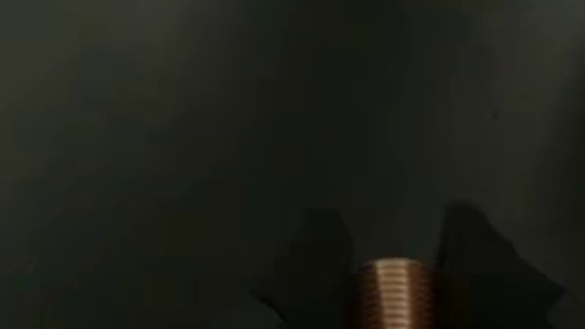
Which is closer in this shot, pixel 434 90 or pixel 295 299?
pixel 295 299

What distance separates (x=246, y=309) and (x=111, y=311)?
0.016 m

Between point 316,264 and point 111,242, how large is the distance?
26 millimetres

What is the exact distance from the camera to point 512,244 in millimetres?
81

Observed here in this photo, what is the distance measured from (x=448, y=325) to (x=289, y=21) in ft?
0.184

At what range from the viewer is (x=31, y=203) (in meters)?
0.090

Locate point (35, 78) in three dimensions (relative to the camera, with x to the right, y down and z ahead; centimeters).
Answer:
(-4.0, -1.3, 10.3)

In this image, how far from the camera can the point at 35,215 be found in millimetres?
88

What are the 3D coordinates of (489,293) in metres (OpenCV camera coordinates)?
(0.022, 0.014, 0.075)

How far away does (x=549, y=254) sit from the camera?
0.080m

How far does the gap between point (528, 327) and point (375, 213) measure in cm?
2.4

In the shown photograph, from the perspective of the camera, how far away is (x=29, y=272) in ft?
0.274

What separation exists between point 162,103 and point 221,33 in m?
0.017

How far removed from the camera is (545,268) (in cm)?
7.9

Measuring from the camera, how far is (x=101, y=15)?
0.112 metres

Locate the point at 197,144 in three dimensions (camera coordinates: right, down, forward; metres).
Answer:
(-0.013, -0.003, 0.093)

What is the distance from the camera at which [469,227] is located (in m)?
0.083

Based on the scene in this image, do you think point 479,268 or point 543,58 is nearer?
point 479,268

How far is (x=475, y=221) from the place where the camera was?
8.3cm
